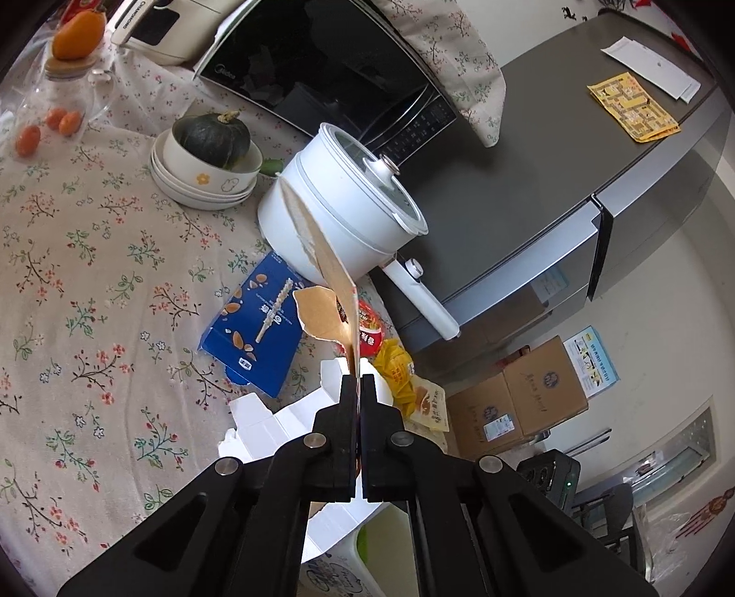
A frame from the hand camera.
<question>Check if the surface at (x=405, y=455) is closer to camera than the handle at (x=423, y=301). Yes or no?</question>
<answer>Yes.</answer>
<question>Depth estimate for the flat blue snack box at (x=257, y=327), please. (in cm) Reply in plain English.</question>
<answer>The flat blue snack box at (x=257, y=327) has a depth from the camera of 28.1 centimetres.</answer>
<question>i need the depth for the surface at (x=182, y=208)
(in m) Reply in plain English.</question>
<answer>From where the picture was taken, the surface at (x=182, y=208) is about 0.313 metres away.</answer>
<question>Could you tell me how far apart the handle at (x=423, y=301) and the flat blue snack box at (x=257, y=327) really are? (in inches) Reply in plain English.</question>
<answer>As the crow flies, the handle at (x=423, y=301) to the flat blue snack box at (x=257, y=327) is 12.2 inches.</answer>
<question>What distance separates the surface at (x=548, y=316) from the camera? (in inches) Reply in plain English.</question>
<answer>The camera is separated from the surface at (x=548, y=316) by 35.7 inches.</answer>
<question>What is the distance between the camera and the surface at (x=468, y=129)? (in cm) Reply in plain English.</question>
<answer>The range from the camera to the surface at (x=468, y=129) is 67.2 centimetres.</answer>
